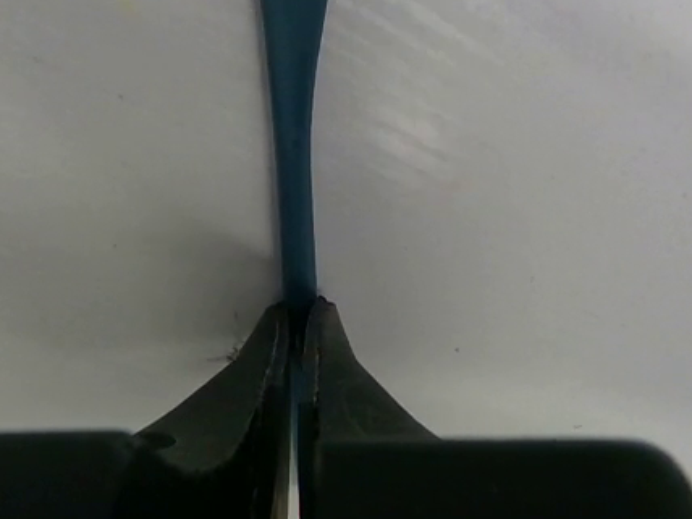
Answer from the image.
Between the spot at pixel (392, 248) and the slim dark-teal plastic knife near (288, 86), the one that comes first in depth is the slim dark-teal plastic knife near (288, 86).
The spot at pixel (594, 383) has a depth from the camera of 19 centimeters.
Relative to the camera, the spot at pixel (597, 392) sits at a depth of 19 centimeters.
Checking the spot at pixel (233, 429) against the spot at pixel (421, 167), the one with less depth is the spot at pixel (233, 429).
Of the spot at pixel (451, 47) and the spot at pixel (101, 417), the one with the larger depth is the spot at pixel (101, 417).
